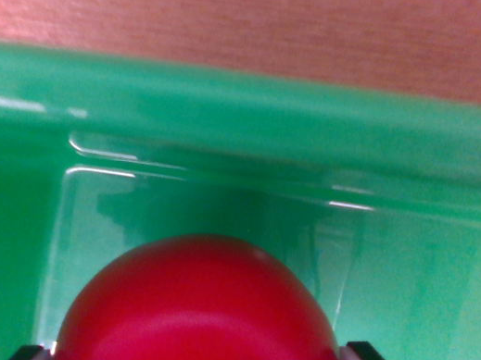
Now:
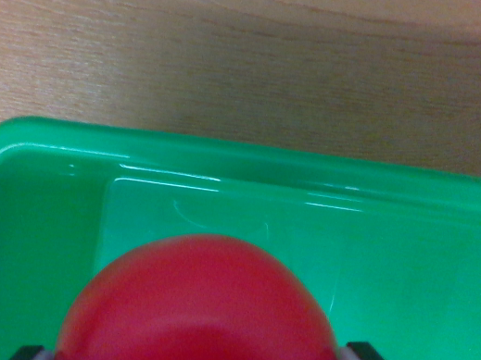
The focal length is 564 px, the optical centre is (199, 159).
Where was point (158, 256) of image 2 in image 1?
moved
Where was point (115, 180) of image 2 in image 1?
[67, 171]
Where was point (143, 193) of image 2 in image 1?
[111, 191]
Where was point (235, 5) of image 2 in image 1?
out of view
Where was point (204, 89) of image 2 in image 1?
[206, 30]
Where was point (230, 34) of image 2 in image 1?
out of view
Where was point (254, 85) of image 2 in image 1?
[283, 24]
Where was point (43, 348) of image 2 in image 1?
on the gripper
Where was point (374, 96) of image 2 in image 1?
[471, 41]
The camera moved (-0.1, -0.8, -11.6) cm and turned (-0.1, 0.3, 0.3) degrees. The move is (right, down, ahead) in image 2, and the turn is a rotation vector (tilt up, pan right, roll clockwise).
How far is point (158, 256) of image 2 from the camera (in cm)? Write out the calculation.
In image 1: it moved, so can't triangulate
Estimated depth: about 13.9 cm
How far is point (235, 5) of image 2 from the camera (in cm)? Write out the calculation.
In image 1: out of view, so can't triangulate
Estimated depth: about 32.6 cm
